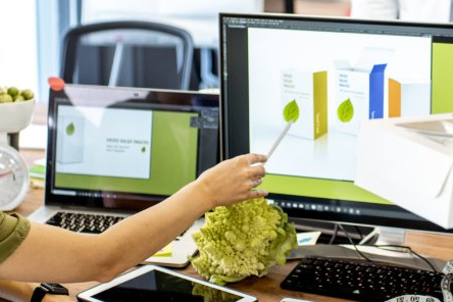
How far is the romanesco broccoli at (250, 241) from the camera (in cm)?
164.1
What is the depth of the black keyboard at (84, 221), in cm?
190.0
